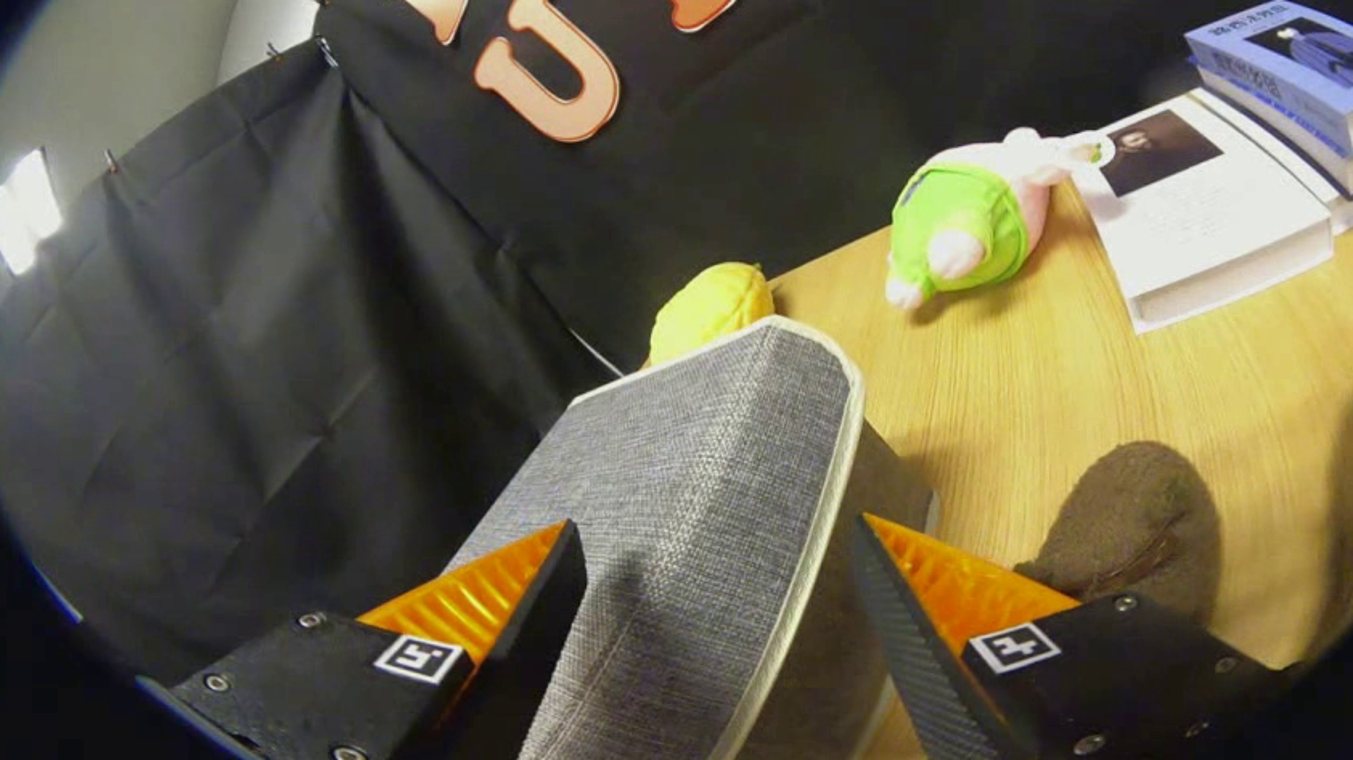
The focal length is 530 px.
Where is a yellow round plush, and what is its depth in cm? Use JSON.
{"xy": [725, 299], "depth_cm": 58.3}
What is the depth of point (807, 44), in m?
0.597
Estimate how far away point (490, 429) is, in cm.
101.3
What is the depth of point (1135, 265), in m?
0.256
